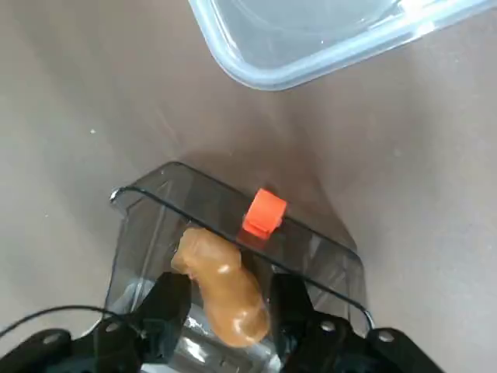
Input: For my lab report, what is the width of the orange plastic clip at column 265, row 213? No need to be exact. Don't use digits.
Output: sixteen millimetres
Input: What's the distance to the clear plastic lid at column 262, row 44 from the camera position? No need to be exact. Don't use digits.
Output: one hundred thirty-three millimetres
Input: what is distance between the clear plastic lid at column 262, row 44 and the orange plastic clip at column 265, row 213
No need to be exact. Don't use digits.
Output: seventy-five millimetres
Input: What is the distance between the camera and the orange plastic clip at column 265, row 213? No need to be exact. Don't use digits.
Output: one hundred thirty-six millimetres
